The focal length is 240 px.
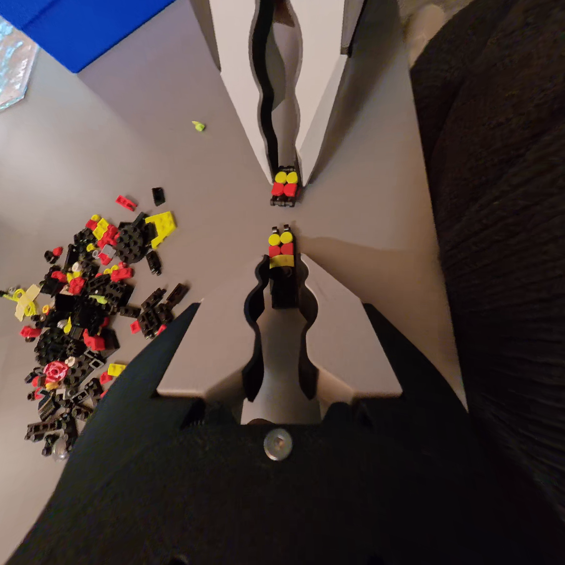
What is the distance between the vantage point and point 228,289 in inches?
4.07

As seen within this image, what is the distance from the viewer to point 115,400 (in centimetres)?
6.2

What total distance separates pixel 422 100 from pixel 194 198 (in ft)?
0.585

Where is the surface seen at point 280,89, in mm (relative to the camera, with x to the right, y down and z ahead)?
(-1, -134, 164)

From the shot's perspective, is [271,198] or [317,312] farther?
[271,198]

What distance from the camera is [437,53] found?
160mm

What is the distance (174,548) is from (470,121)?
0.580 ft

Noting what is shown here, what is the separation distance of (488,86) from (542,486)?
0.162m

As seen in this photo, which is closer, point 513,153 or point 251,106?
point 513,153

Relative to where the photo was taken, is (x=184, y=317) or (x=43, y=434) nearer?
(x=184, y=317)

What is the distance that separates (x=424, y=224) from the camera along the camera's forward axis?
138 millimetres

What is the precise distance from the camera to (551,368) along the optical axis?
65 mm

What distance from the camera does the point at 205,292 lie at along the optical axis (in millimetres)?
172

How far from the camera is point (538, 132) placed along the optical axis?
79 millimetres

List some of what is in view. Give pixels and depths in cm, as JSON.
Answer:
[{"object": "longer sub-assembly", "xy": [282, 269], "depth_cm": 14.8}, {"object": "shorter sub-assembly", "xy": [285, 187], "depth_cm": 15.4}]

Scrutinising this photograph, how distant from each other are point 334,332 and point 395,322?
0.214 ft

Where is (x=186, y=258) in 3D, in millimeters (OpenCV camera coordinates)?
(-75, -18, 184)

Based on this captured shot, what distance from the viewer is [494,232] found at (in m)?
0.080
